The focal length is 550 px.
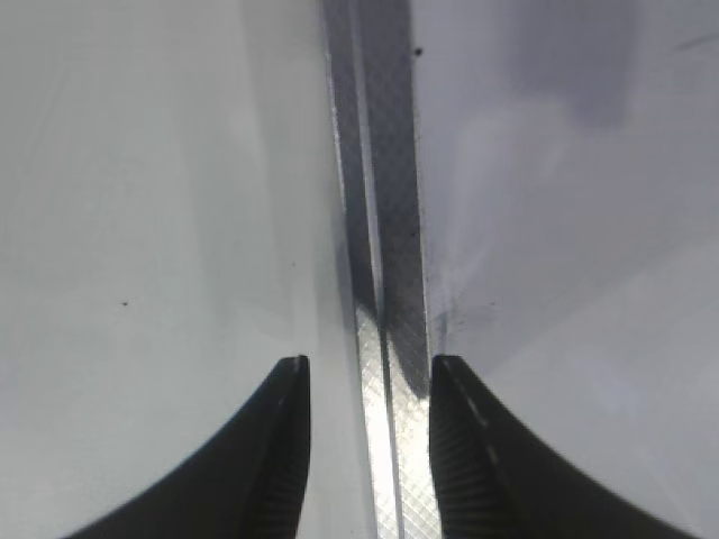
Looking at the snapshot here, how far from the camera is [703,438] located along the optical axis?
6.19 inches

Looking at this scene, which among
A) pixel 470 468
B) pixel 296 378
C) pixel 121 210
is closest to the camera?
pixel 470 468

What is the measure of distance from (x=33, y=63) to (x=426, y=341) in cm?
10.8

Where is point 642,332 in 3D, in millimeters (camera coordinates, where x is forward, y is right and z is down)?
(145, 74, 21)

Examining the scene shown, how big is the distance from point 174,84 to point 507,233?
0.083 m

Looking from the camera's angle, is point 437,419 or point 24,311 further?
point 24,311

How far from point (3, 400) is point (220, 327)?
0.192ft

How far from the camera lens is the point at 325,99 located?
121 millimetres

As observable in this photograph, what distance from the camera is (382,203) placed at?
12.8 centimetres

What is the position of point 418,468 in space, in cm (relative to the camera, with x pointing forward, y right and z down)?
(15.4, 1.6, 6.1)

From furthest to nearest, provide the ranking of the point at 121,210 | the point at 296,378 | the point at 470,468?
1. the point at 121,210
2. the point at 296,378
3. the point at 470,468

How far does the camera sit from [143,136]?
12.2 cm

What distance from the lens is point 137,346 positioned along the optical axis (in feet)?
0.453

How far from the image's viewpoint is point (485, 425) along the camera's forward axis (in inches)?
3.44

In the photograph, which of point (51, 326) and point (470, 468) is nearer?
point (470, 468)

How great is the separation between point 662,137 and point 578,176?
0.021 metres

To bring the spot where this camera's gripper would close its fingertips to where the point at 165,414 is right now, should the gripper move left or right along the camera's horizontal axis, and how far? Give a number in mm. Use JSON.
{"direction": "left", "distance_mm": 53}

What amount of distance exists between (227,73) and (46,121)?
0.132 feet

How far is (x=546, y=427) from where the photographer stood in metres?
0.153

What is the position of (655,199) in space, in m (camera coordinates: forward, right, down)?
(0.134, 0.071, -0.012)

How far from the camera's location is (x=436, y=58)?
119 millimetres

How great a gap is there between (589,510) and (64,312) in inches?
4.75

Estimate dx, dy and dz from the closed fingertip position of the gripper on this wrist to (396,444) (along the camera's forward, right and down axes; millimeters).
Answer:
(32, 7, 17)

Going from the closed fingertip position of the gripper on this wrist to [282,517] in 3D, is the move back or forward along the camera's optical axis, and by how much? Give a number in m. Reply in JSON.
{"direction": "back", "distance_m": 0.034}

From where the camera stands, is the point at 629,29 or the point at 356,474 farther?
the point at 356,474

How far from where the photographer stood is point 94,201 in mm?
126

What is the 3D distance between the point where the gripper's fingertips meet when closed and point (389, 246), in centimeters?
3.9
